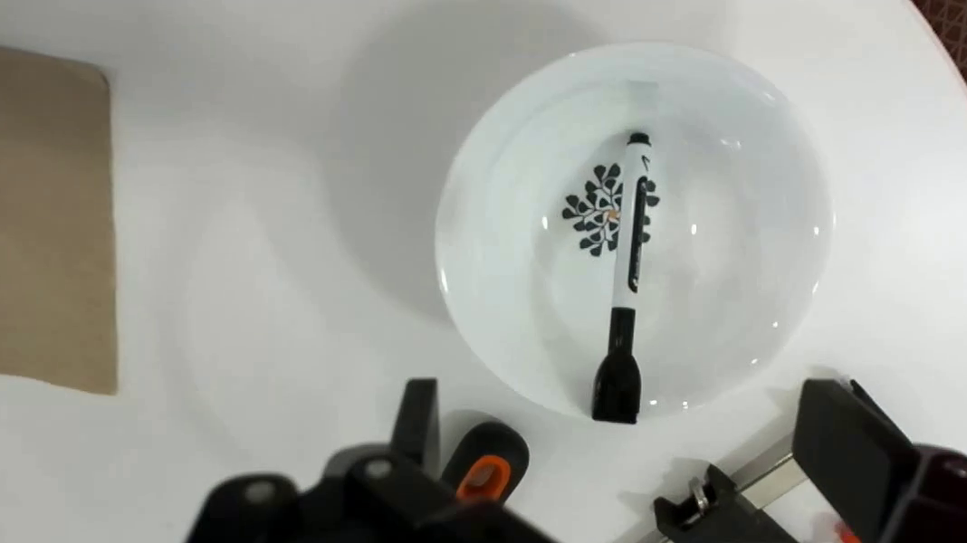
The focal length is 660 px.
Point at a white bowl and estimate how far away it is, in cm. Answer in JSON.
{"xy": [741, 215], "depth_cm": 30.1}
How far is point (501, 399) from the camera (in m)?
0.348
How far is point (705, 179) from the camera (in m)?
0.294
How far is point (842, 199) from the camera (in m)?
0.304
